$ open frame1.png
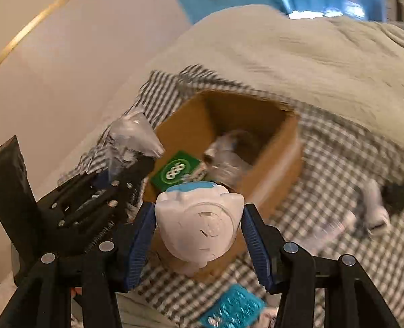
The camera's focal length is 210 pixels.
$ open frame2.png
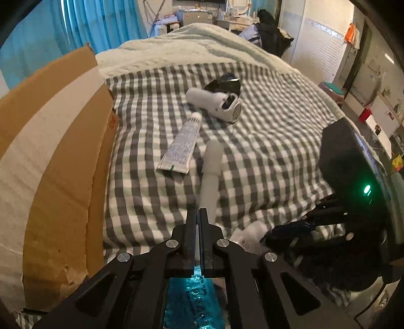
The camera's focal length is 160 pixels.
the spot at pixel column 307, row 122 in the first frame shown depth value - 15 inches
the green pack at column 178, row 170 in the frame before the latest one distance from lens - 15 inches
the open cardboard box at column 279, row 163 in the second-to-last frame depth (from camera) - 10 inches
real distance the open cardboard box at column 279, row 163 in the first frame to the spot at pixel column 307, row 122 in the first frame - 7 inches
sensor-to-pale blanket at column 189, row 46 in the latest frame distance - 16 inches
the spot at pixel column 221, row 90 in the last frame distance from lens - 9 inches
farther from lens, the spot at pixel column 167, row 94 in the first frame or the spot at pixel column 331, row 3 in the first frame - the spot at pixel column 331, row 3 in the first frame
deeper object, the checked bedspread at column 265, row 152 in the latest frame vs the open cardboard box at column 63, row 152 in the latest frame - the checked bedspread
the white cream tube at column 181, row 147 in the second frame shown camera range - 7 inches
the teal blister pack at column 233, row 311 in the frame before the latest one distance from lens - 11 inches
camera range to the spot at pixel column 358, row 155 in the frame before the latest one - 12 inches
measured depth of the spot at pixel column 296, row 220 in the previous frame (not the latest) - 12 inches
